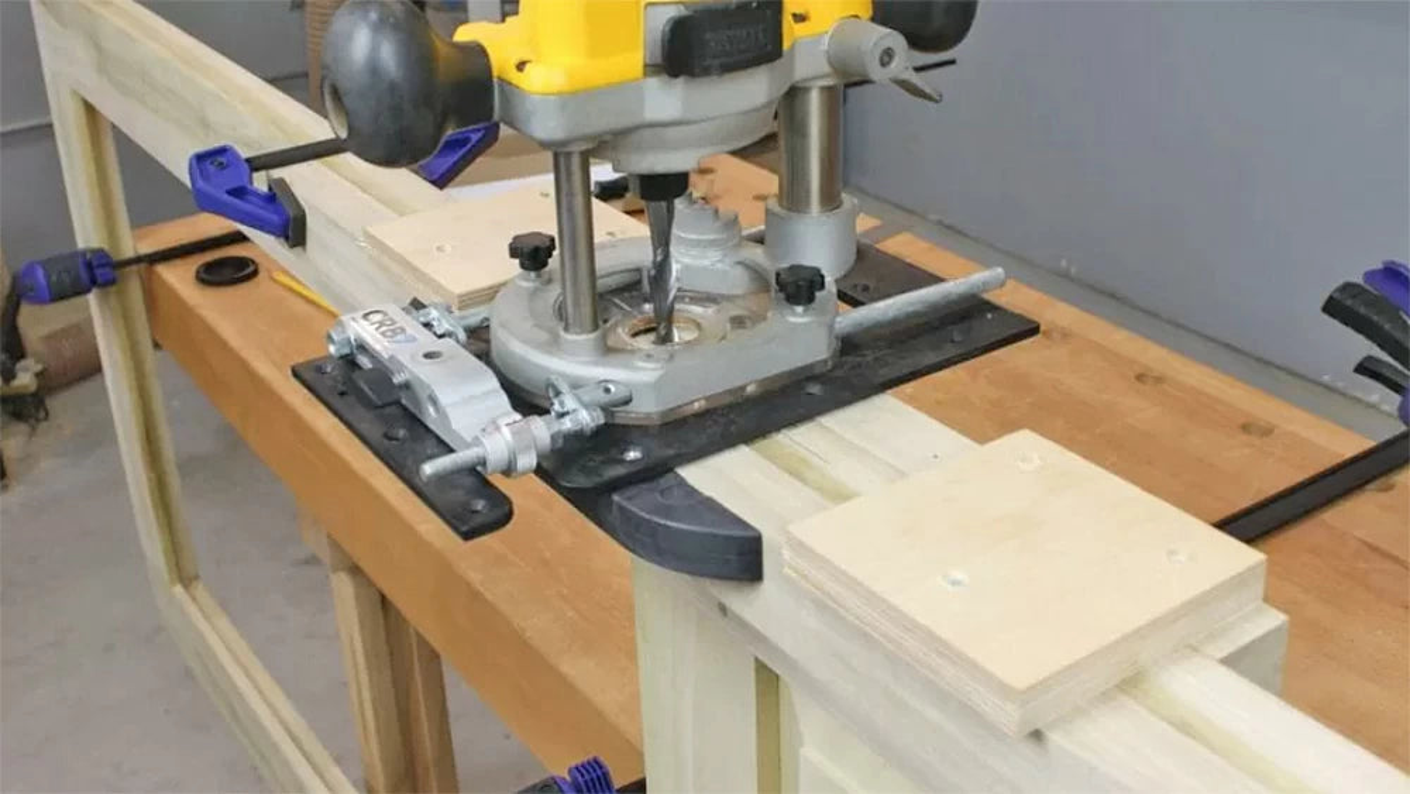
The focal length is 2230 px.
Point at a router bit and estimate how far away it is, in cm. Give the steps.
Location: (661, 244)
Opposite edges: (660, 174), (663, 343)
Size in pixels = sqrt((663 - 660)**2 + (343 - 174)**2) = 169 px
Actual size ~ 7.8 cm
Depth = focal length * actual size / size in pixels = 2230 * 7.8 / 169 = 102.9 cm
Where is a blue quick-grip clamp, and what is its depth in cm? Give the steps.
Location: (241, 195)
Opposite edges: (189, 161), (303, 233)
Size in pixels = sqrt((303 - 189)**2 + (233 - 161)**2) = 135 px
Actual size ~ 8.2 cm
Depth = focal length * actual size / size in pixels = 2230 * 8.2 / 135 = 135.5 cm
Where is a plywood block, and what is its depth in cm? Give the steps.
Location: (1025, 574)
Opposite edges: (784, 557), (1258, 595)
Size in pixels = sqrt((1258 - 784)**2 + (595 - 557)**2) = 476 px
Actual size ~ 18.9 cm
Depth = focal length * actual size / size in pixels = 2230 * 18.9 / 476 = 88.5 cm
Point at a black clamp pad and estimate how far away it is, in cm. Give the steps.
Location: (676, 528)
Opposite edges: (560, 490), (762, 559)
Size in pixels = sqrt((762 - 560)**2 + (559 - 490)**2) = 213 px
Actual size ~ 9.2 cm
Depth = focal length * actual size / size in pixels = 2230 * 9.2 / 213 = 96.3 cm
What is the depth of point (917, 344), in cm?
109.3
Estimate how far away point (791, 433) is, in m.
1.024
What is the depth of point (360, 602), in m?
1.759
